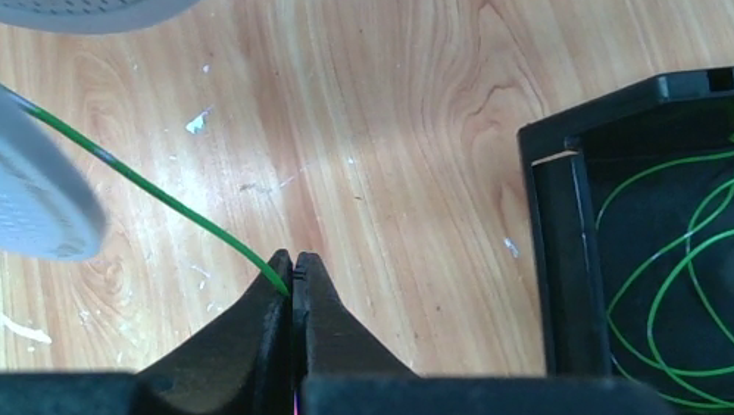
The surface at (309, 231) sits 29.3 cm from the camera.
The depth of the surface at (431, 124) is 28.9 cm.
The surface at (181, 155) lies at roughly 30.8 cm from the camera.
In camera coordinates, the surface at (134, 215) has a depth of 30.9 cm.
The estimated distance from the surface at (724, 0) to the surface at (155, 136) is 26.6 cm.
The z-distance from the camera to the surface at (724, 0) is 27.4 cm.
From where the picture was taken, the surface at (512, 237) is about 27.8 cm away.
